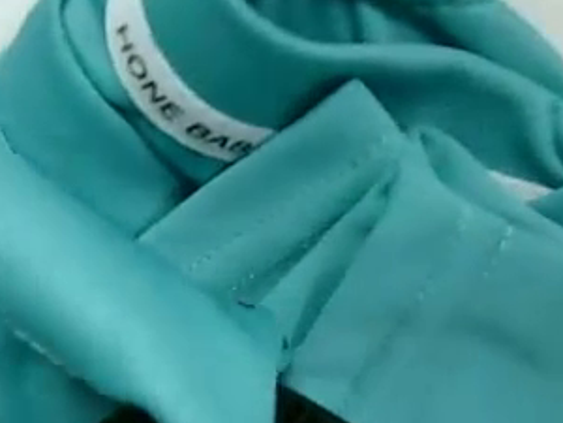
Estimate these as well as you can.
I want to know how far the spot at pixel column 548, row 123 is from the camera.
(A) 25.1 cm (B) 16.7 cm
B

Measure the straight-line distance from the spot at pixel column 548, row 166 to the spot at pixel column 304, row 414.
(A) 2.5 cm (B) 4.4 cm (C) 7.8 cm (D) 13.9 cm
C

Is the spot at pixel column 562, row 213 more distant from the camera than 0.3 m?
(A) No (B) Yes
A

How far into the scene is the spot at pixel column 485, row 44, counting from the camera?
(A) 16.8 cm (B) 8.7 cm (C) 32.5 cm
A

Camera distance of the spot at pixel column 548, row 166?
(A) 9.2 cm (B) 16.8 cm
B

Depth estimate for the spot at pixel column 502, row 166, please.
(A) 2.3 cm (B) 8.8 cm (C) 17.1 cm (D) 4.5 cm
C

